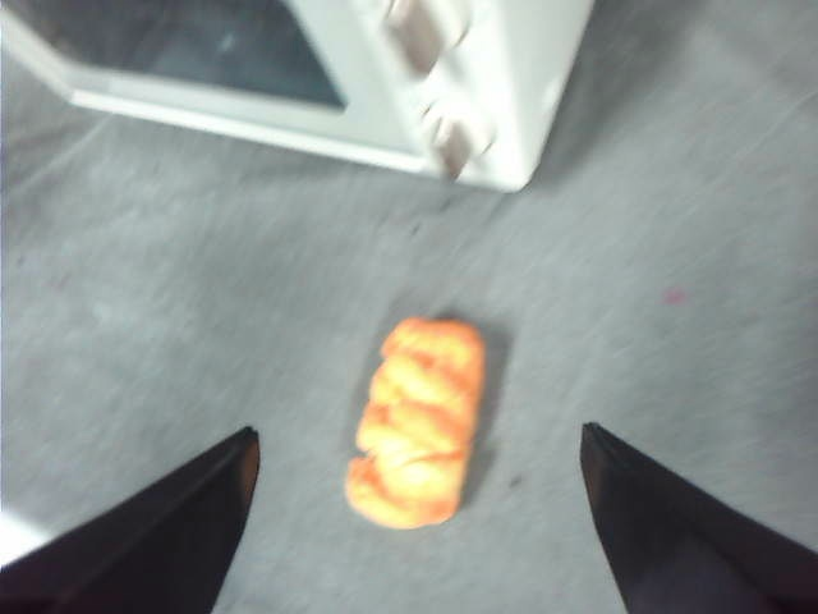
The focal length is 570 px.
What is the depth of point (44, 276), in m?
0.427
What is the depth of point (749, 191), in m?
0.325
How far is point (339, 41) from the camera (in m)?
0.262
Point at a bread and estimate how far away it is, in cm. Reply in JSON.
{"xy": [418, 422], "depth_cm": 28.5}
